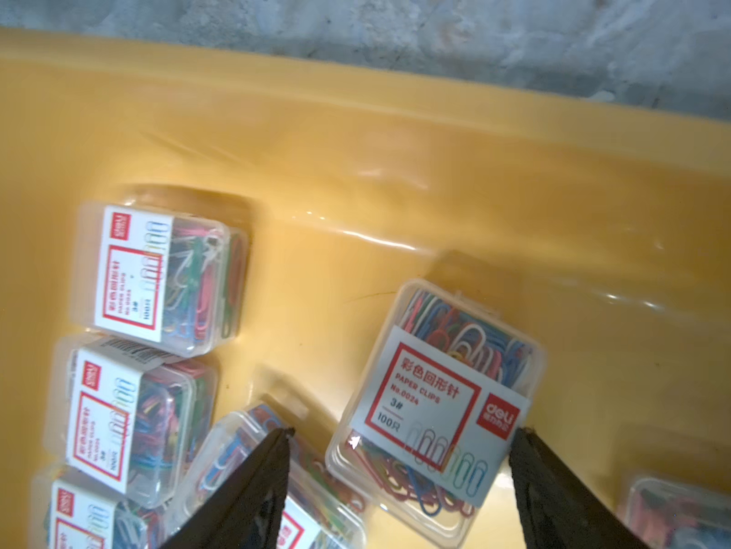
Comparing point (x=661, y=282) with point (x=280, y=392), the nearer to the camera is point (x=661, y=282).
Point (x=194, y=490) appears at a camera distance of 0.130 meters.
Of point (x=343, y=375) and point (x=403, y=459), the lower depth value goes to point (x=403, y=459).
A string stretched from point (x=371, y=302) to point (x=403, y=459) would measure 0.055 meters.
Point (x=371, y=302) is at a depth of 0.129 meters.
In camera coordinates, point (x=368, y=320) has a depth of 0.130 meters.
